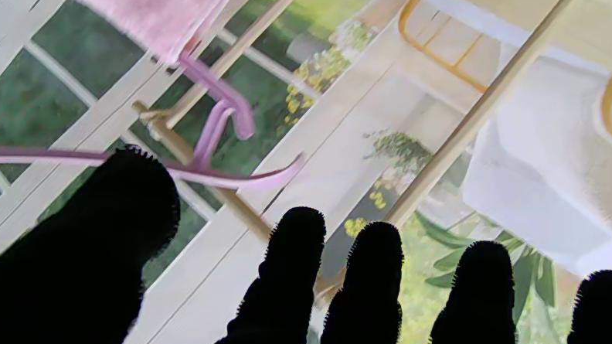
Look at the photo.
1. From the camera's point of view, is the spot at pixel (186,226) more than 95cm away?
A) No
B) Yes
A)
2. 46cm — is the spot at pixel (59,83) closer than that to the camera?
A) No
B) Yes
A)
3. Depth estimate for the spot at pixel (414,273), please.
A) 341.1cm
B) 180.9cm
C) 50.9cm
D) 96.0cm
C)
